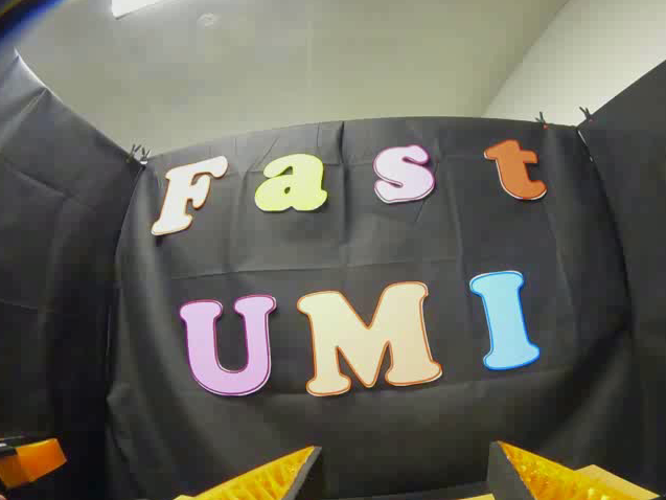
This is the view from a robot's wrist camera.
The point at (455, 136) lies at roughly 117.1 cm from the camera.
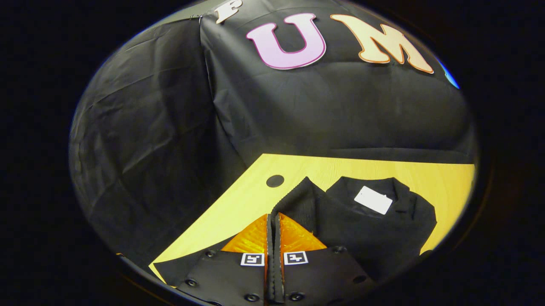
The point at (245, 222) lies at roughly 28.2 cm from the camera.
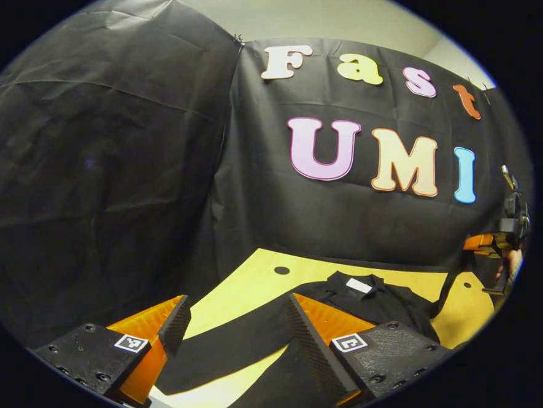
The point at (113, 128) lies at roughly 34.3 cm from the camera.
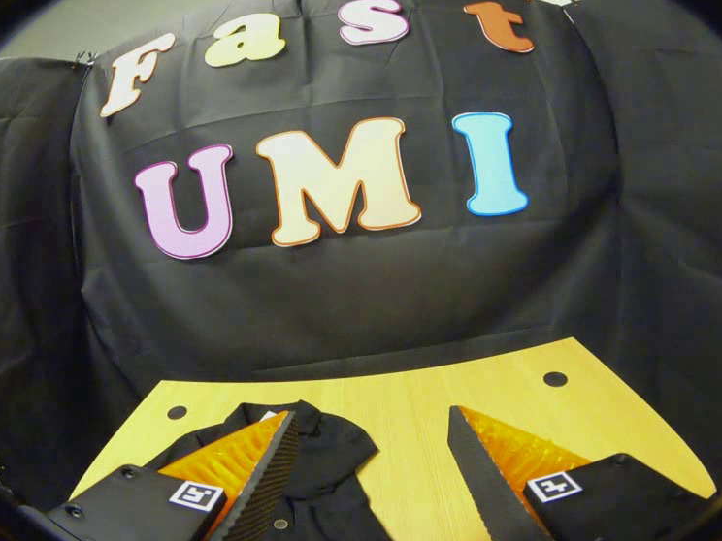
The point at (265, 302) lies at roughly 74.8 cm from the camera.
